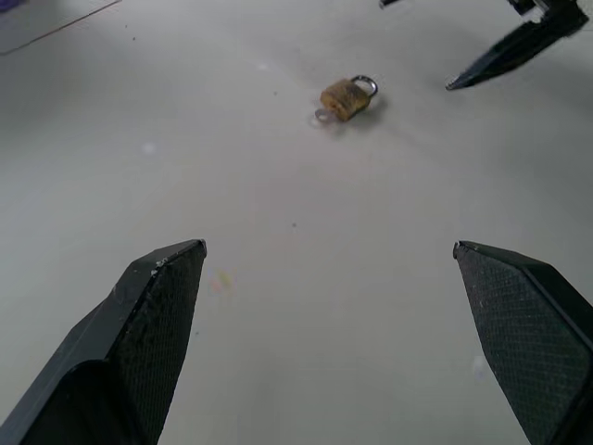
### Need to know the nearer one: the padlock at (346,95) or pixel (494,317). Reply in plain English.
Between the padlock at (346,95) and pixel (494,317), the one more in the foreground is pixel (494,317).

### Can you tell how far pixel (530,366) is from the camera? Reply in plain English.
Seen from the camera, pixel (530,366) lies at a depth of 0.069 meters.

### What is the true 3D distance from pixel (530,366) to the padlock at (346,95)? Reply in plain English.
In the real scene, pixel (530,366) and the padlock at (346,95) are separated by 0.195 meters, point to point.

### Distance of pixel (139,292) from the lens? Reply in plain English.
Seen from the camera, pixel (139,292) lies at a depth of 0.067 meters.

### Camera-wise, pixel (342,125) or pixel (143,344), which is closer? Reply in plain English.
Checking pixel (342,125) against pixel (143,344), the one with less depth is pixel (143,344).

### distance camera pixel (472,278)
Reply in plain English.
From where the picture was taken, pixel (472,278) is about 0.094 meters away.

